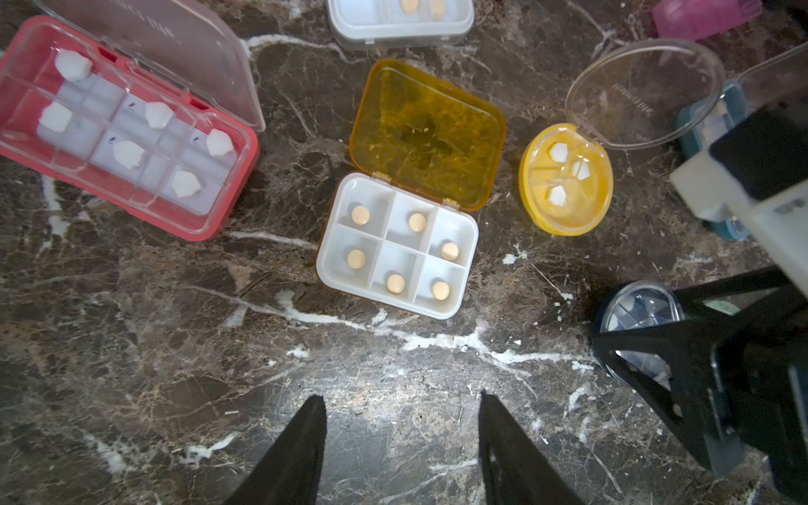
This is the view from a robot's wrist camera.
1. How far forward must the end effector still travel before its fingertips come level with the white six-cell pillbox at pixel (398, 249)? No need to be exact.
4 inches
